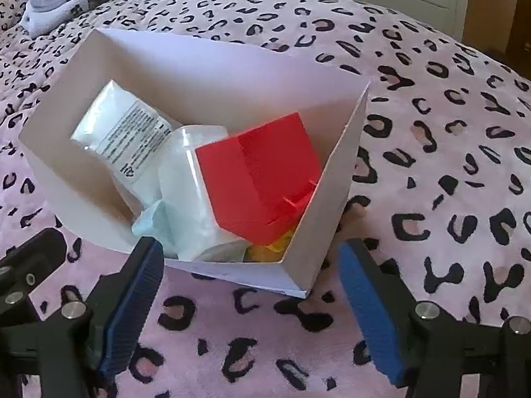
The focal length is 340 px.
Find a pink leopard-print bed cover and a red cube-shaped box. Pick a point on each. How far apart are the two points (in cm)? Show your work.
Pink leopard-print bed cover: at (475, 182), depth ≈ 29.1 cm
Red cube-shaped box: at (263, 172), depth ≈ 15.8 cm
Gap in the image plane ≈ 22.6 cm
Depth gap = 29.1 - 15.8 = 13.3 cm
Straight-line distance = √(gap in the image plane² + depth gap²) = √(22.6² + 13.3²) = 26.2 cm
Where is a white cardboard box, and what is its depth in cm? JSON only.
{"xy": [235, 87], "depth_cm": 22.1}
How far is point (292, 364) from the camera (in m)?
0.216
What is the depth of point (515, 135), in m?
0.318
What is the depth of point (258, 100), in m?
0.222
